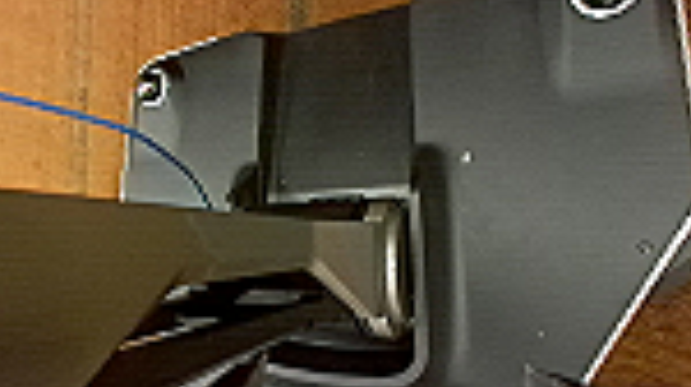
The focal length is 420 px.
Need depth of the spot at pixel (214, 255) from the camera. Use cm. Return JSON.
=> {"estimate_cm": 17.2}
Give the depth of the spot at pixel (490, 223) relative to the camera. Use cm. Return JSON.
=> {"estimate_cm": 37.7}
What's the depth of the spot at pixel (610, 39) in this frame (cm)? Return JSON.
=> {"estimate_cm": 36.8}
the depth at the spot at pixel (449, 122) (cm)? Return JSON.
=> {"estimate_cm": 40.6}
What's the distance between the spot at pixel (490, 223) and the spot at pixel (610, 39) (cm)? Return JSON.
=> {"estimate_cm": 19.0}
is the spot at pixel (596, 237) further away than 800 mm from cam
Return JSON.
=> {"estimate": false}
